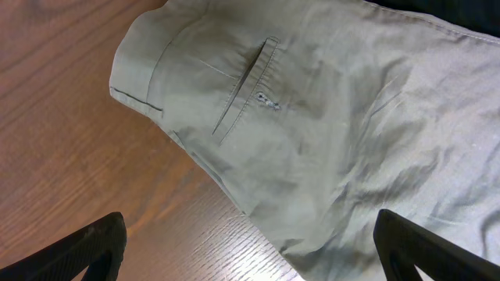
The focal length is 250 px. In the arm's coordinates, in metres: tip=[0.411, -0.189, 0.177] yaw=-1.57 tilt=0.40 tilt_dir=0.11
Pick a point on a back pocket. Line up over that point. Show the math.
Back pocket: pixel (251, 78)
Going straight down, the gripper lands at: (255, 171)
Gap right in the picture ≈ -0.004 m
Gap up in the picture ≈ 0.083 m
Picture right, in the arm's axes = (cos(yaw), sin(yaw)) = (cos(-1.57), sin(-1.57)) = (0.001, -1.000)
Picture up, in the arm's axes = (-sin(yaw), cos(yaw)) = (1.000, 0.001)
Move = gap right × picture right + gap up × picture up = -0.004 × (0.001, -1.000) + 0.083 × (1.000, 0.001) = (0.083, 0.004) m
Goal = tip + move = (0.411, -0.189) + (0.083, 0.004) = (0.494, -0.185) m
Distance to move = √(0.083² + 0.004²) = 0.083 m
Lined up to begin with (within 0.02 m)? 0.083 ≥ 0.02, so no
